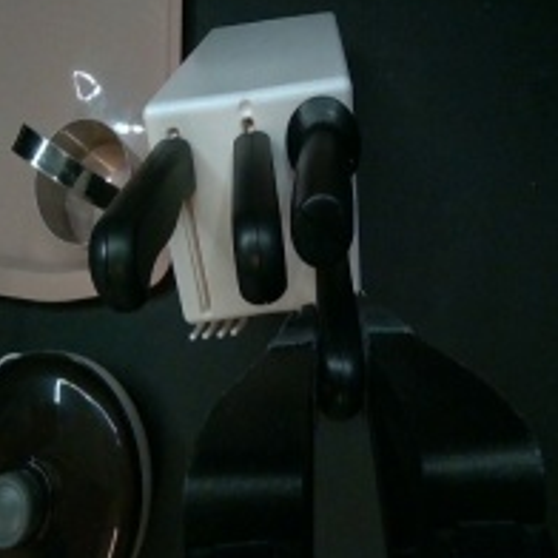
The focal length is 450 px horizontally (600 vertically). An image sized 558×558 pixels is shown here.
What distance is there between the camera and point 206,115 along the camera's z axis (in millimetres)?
151

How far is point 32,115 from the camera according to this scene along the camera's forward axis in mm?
318

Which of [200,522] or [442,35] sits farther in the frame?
[442,35]

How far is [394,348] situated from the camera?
0.104 meters

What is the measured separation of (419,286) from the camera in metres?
0.269

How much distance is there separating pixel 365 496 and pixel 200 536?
211mm

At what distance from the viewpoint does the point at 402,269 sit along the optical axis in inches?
10.70

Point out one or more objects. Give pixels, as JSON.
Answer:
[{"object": "white knife block", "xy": [254, 126]}]

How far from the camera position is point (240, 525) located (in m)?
0.072

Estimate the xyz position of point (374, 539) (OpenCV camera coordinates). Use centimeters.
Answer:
(5.6, 11.5, 26.0)

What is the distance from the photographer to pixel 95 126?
27.8 cm

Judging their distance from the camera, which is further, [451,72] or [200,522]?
[451,72]

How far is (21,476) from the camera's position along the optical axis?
0.784 feet

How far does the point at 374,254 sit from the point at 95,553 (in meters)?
0.201

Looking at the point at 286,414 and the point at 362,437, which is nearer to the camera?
the point at 286,414

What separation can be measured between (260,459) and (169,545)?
0.780 feet

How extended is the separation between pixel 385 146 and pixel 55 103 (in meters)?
0.225

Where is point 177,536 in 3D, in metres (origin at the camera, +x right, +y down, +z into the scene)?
(-0.061, 0.118, 0.280)
